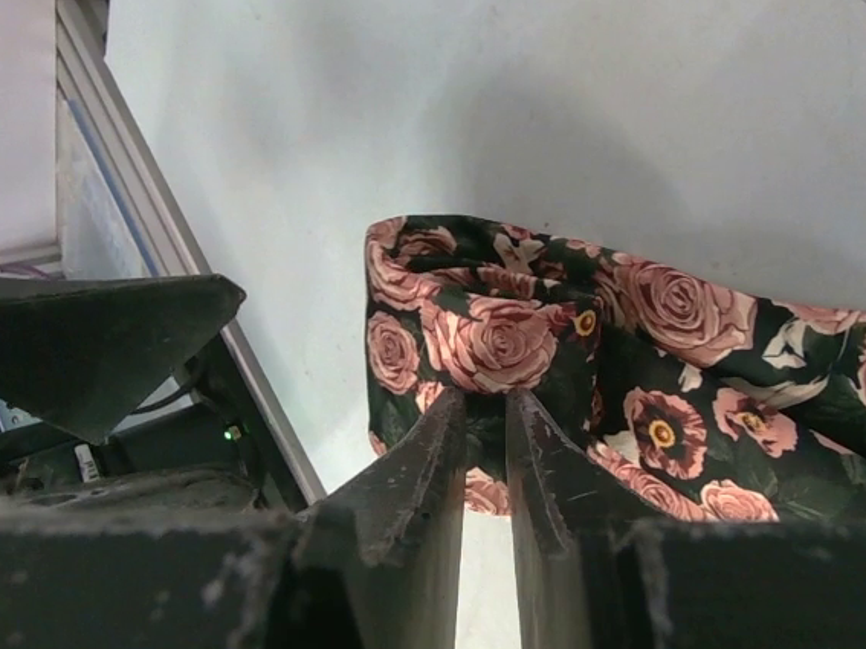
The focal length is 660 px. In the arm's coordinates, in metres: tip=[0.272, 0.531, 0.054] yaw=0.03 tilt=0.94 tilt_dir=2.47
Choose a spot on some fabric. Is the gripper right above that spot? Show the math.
Fabric: at (765, 410)
Spot straight below the gripper: (483, 397)
Error right in the image ~ 0.050 m
Error up in the image ~ 0.003 m
Image right, in the arm's axes = (cos(yaw), sin(yaw)) = (cos(0.03), sin(0.03)) = (1.000, 0.030)
Image up, in the arm's axes = (-sin(yaw), cos(yaw)) = (-0.030, 1.000)
Move = error right * image right + error up * image up = 0.050 * (1.000, 0.030) + 0.003 * (-0.030, 1.000) = (0.050, 0.005) m
New position = tip + move = (0.272, 0.531) + (0.050, 0.005) = (0.322, 0.536) m
Length of the move = sqrt(0.050**2 + 0.005**2) = 0.050 m
Lined up (within 0.02 m)? 0.050 >= 0.02, so no
